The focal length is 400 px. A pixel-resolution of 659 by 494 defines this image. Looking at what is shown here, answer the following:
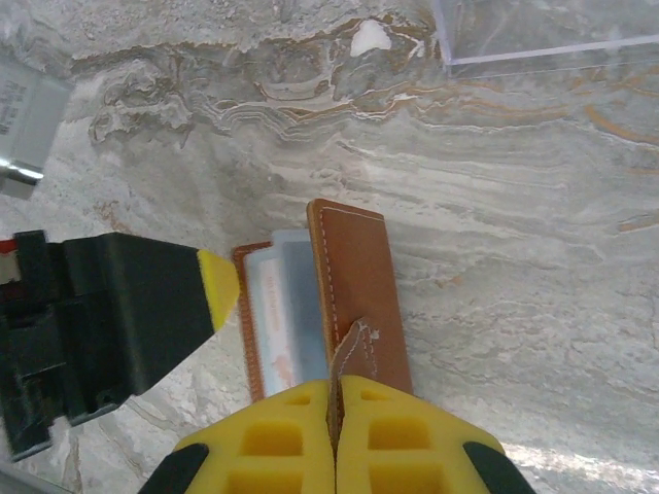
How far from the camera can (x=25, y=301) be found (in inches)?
5.01

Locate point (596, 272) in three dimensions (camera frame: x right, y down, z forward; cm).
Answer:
(10.6, 1.0, 15.9)

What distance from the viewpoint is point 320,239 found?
0.124 metres

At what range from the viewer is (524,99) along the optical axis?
17.0cm

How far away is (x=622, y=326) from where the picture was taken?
155 mm

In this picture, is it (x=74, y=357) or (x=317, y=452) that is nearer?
(x=317, y=452)

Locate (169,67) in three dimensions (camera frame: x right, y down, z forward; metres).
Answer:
(-0.107, -0.120, 0.265)

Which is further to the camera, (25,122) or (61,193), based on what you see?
(61,193)

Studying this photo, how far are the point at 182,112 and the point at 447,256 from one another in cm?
19.0

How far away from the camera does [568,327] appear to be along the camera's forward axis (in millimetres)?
163

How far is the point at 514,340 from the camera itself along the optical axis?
0.563 ft

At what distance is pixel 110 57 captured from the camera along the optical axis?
29.3 centimetres

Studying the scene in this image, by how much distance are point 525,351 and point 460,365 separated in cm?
2.8

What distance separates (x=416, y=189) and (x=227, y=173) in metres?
0.117

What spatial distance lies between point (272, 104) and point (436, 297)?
14.0 centimetres

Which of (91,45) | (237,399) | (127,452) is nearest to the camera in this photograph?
(237,399)

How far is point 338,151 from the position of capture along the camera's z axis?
8.25 inches
